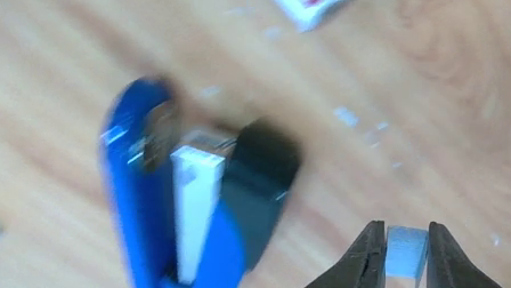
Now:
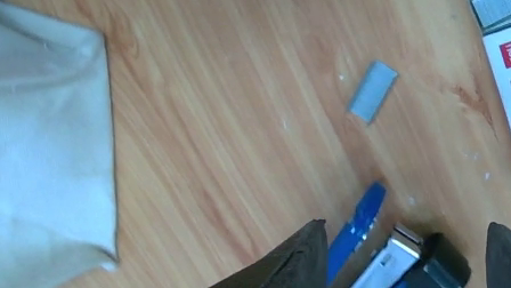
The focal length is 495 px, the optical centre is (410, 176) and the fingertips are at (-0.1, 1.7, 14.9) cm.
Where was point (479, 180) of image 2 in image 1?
[263, 41]
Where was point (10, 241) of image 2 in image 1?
out of view
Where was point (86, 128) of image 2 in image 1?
out of view
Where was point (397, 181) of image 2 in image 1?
[182, 71]
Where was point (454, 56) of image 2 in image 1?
out of view
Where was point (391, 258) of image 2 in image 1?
[196, 172]
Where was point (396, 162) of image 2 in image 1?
[167, 47]
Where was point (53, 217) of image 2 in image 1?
out of view
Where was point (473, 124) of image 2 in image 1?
out of view
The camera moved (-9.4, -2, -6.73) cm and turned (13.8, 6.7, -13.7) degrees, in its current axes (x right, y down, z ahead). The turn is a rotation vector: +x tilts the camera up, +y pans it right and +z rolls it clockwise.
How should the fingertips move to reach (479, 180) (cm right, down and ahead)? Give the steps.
Match in image 1: (263, 41)
Lens distortion: small
Without the rotation = (263, 41) rotated by (-13.8, -6.7, 13.7) degrees = (228, 122)
Shift in x = 228 - 479 = -251 px
Pixels from centre = 228 - 410 = -182 px
Depth = (focal length · move right - pixels from centre · move ahead) / shift = (495 · (-9.4) - (-182) · (-6.73)) / (-251) = (-4653 - 1224.86) / (-251) = -5877.86 / (-251) = 23.4 cm
Right of the camera = (x - centre x) · depth / focal length = (479 - 410) · 23.4 / 495 = 3.3 cm
Down from the camera = (y - centre y) · depth / focal length = (180 - 176) · 23.4 / 495 = 0.2 cm
Offset = (right, down, depth) - fingertips = (3.3, 0.2, 23.4) - (-0.1, 1.7, 14.9) = (3.4, -1.5, 8.5) cm
Would the fingertips close on that exact spot? no
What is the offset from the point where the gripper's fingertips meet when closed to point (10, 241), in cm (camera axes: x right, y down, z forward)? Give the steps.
Match in image 1: out of view, so can't triangulate
Estimated depth ≈ 26.3 cm
Right of the camera ≈ -21.6 cm
Down from the camera ≈ 3.5 cm
Offset = (right, down, depth) - fingertips = (-21.6, 3.5, 26.3) - (-0.1, 1.7, 14.9) = (-21.5, 1.8, 11.4) cm
Would the fingertips close on that exact spot? no
